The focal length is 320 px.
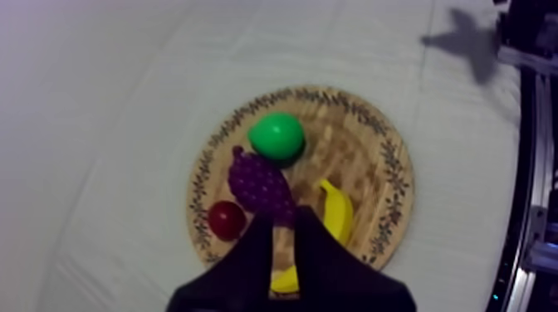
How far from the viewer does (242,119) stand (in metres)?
0.52

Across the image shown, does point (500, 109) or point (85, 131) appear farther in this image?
point (85, 131)

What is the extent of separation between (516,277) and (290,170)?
0.35 meters

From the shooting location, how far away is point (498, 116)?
1.274 ft

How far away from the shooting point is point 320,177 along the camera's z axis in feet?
1.48

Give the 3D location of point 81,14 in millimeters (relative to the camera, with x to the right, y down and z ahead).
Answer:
(-388, -284, 498)

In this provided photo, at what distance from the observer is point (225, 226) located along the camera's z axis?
1.361 feet

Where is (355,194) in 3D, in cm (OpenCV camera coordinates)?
(10.4, 4.9, 42.2)

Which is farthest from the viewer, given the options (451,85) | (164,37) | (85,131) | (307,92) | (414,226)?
(164,37)

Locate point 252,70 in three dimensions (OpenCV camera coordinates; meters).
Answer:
(-0.049, -0.164, 0.581)

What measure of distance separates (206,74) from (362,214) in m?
0.41

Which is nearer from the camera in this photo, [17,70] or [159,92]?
[17,70]

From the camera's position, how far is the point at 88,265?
0.51 m

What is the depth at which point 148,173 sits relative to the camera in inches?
21.73

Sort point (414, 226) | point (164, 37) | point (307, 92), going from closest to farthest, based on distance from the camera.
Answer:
1. point (414, 226)
2. point (307, 92)
3. point (164, 37)

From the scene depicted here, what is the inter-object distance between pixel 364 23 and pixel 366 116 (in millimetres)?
207

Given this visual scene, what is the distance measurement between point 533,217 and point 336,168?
290 millimetres

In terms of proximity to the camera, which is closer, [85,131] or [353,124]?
[353,124]

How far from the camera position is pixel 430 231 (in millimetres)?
366

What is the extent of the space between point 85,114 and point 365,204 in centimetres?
55.9

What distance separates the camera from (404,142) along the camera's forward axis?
1.401ft

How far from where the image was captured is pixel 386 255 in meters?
0.36

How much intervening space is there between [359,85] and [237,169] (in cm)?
23.5
